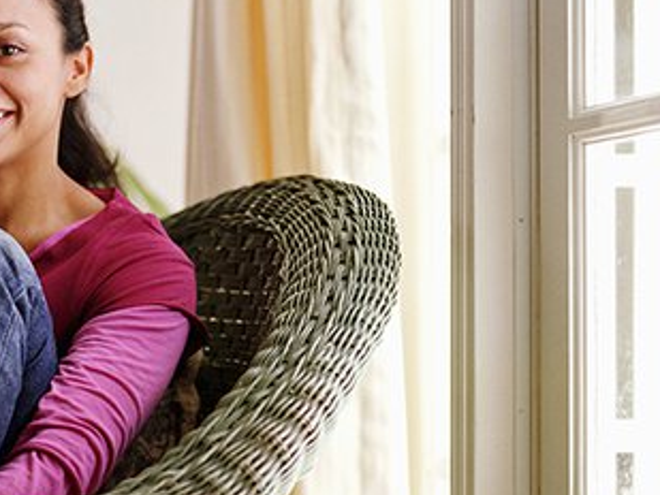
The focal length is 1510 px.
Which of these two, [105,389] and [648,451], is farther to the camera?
[648,451]

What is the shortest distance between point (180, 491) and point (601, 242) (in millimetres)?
810

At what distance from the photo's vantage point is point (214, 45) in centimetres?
237

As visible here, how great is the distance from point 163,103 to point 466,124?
3.73ft

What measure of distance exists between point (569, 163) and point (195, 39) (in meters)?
0.75

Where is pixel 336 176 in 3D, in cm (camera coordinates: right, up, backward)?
(1, 10, -212)

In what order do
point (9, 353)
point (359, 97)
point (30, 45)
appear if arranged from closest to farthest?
point (9, 353) < point (30, 45) < point (359, 97)

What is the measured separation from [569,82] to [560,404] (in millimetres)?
414

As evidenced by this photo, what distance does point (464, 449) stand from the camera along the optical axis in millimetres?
2064

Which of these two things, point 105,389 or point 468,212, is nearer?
point 105,389

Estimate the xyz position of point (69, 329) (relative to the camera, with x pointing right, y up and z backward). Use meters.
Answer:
(-0.29, -0.09, -1.66)

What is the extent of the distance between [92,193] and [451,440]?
618mm

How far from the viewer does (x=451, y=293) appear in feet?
6.84

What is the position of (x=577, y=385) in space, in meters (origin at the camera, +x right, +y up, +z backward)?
(0.31, -0.17, -1.93)

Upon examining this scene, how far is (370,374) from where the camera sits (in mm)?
2063

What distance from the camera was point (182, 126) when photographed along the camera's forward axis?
3088mm

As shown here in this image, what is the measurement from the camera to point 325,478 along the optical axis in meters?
2.10

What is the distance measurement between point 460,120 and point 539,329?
0.99 feet

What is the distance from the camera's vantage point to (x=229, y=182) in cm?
231

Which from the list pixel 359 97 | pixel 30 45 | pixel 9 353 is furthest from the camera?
pixel 359 97

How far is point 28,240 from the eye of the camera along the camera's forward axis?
1.75m

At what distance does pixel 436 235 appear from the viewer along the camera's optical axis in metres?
2.19

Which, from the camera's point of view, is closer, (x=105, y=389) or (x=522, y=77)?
(x=105, y=389)
